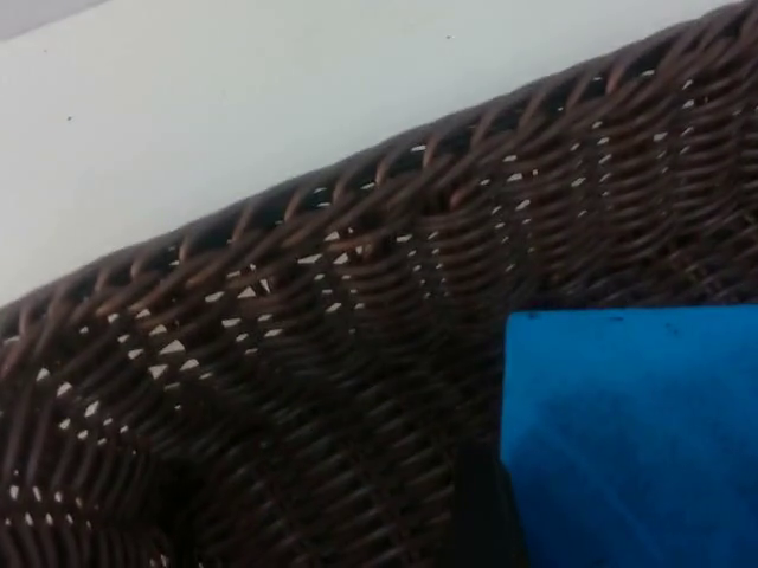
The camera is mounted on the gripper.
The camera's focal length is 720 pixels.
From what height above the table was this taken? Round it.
21 centimeters.
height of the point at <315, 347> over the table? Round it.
3 centimeters.
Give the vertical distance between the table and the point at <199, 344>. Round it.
5 centimeters.
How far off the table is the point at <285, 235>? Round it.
7 centimeters.
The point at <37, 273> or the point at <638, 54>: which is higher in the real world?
The point at <638, 54>.
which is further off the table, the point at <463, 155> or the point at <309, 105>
The point at <463, 155>.
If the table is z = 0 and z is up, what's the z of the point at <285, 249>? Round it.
7 centimeters.
